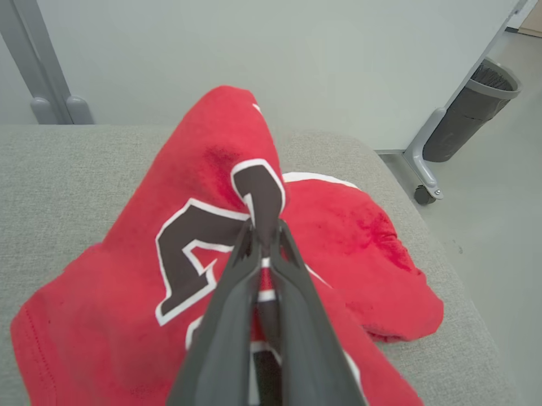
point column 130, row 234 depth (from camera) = 13.6 centimetres
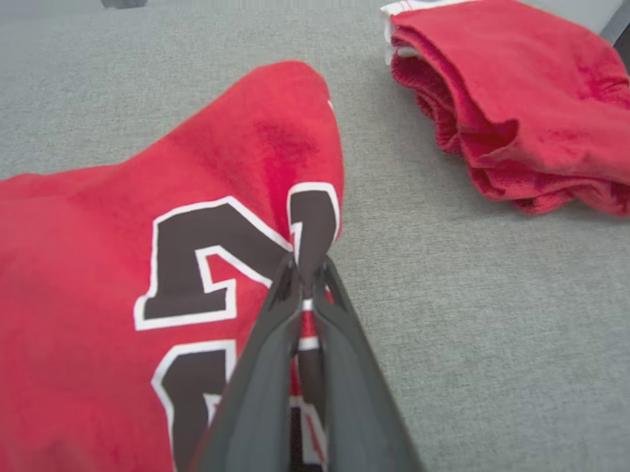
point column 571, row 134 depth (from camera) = 15.0 centimetres
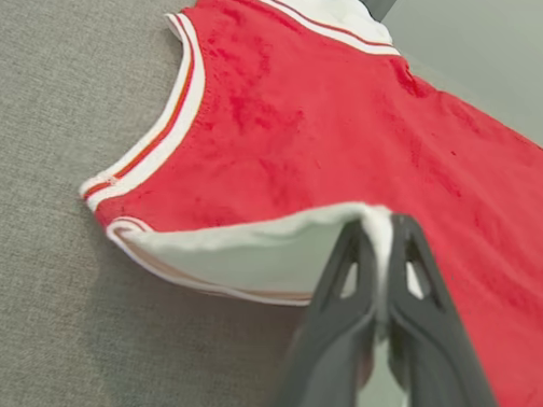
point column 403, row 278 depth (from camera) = 8.4 centimetres
